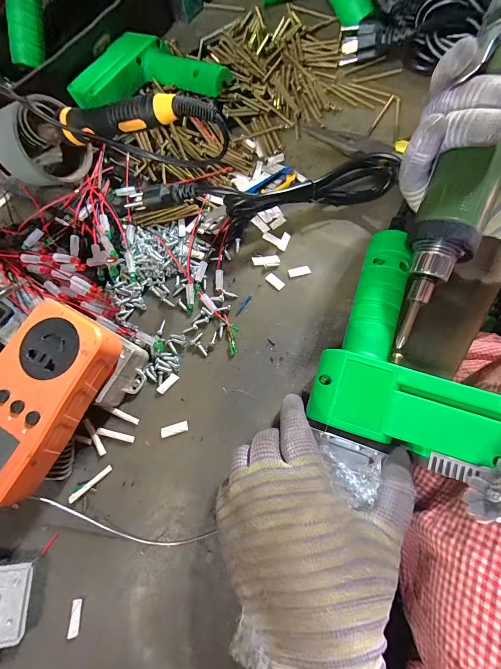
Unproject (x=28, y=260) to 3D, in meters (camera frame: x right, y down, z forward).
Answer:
(-0.192, -0.064, 0.262)

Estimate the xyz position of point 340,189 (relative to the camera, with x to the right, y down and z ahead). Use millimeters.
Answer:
(84, -135, 283)

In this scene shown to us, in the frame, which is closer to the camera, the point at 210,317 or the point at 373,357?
the point at 373,357

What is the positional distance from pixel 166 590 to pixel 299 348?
20.2 centimetres

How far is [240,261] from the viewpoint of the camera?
0.945ft

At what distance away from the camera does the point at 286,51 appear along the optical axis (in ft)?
1.126

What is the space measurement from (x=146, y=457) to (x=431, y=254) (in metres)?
0.254

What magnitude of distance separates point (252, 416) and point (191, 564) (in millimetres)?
112

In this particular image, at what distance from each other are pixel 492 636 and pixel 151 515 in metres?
0.206

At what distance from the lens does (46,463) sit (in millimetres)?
200

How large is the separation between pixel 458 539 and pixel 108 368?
0.238 m

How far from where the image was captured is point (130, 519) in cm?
23.1

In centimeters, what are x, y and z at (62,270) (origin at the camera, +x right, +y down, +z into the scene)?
(-16.2, -5.5, 26.1)

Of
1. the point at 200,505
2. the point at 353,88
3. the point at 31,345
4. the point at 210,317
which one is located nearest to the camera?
the point at 31,345

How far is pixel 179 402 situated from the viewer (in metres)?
0.252

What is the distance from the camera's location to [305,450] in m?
0.181

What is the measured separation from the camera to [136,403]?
0.840 feet

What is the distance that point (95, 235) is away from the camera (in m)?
0.282

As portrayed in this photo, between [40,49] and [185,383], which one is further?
[40,49]

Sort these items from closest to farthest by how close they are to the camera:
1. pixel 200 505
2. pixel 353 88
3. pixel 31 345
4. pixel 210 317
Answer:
1. pixel 31 345
2. pixel 200 505
3. pixel 210 317
4. pixel 353 88

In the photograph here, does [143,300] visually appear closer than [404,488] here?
No

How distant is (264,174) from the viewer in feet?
1.020

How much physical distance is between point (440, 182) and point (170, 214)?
0.228 metres
